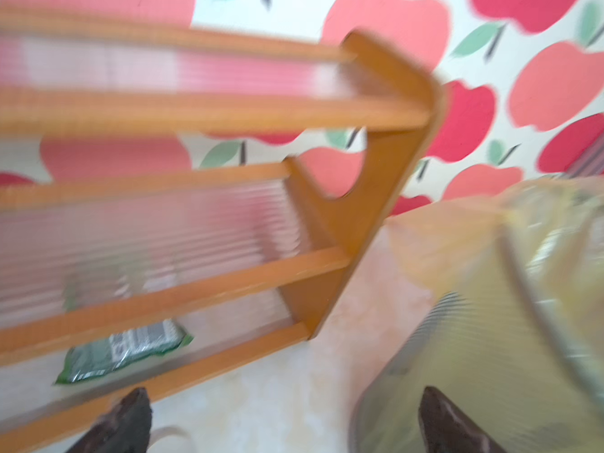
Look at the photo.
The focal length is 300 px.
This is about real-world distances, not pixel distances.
Going straight from pixel (x=319, y=162) to pixel (x=440, y=183) covers 27 centimeters.
Pixel (x=319, y=162) is farther from the camera than pixel (x=354, y=52) by 26 centimeters.
From where the picture was taken, pixel (x=522, y=276) is about 14 centimeters away.
The picture puts pixel (x=440, y=183) at a depth of 62 centimeters.
A straight line from pixel (x=522, y=276) to pixel (x=354, y=52) would be 19 centimeters long.
Checking pixel (x=586, y=414) against pixel (x=578, y=90), the one with less depth is pixel (x=586, y=414).
The picture puts pixel (x=86, y=378) at a depth of 27 centimeters.
